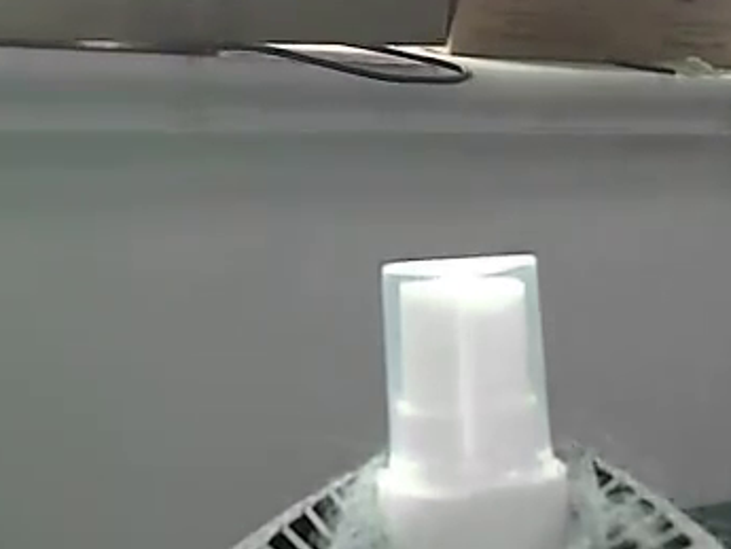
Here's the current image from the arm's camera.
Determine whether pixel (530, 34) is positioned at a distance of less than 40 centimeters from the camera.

no

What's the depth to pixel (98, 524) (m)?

0.436 meters

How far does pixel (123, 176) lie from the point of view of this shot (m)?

0.400 meters

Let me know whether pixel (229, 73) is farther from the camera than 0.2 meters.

yes

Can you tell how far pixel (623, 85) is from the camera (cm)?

46.5 centimeters

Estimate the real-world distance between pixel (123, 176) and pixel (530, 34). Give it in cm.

21.0 centimeters

